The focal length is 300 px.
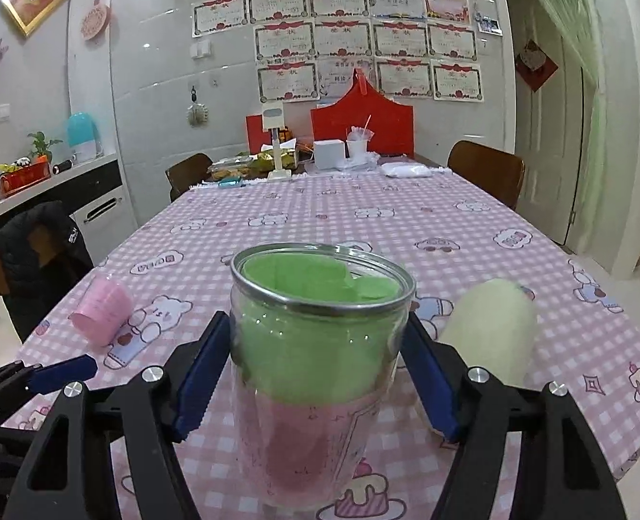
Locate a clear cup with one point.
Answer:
(310, 383)

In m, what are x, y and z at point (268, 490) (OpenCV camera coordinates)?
(-0.024, 0.114, 0.112)

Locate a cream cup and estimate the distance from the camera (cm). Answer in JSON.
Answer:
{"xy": [488, 326], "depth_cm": 17.4}

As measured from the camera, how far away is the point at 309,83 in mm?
1147

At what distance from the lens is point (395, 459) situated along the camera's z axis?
0.543 ft

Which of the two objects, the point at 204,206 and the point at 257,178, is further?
the point at 257,178

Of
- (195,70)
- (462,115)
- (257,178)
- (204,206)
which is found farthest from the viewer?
(462,115)

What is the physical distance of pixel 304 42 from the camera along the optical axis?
1.049 m

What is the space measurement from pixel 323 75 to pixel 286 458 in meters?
1.361

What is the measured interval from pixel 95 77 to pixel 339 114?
4.385 feet

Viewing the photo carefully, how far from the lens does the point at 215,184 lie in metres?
0.850

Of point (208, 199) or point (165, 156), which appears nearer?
point (208, 199)

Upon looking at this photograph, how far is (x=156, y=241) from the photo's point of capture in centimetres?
52.0

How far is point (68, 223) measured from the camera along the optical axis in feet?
2.502

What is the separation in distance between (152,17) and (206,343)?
1.666 meters

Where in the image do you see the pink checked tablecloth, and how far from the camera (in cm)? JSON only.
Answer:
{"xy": [459, 234], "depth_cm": 45.0}

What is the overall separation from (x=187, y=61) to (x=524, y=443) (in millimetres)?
1562

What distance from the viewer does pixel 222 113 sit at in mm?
1204

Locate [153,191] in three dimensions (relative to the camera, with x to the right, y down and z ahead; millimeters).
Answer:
(-890, -352, 1379)

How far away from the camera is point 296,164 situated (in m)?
0.955
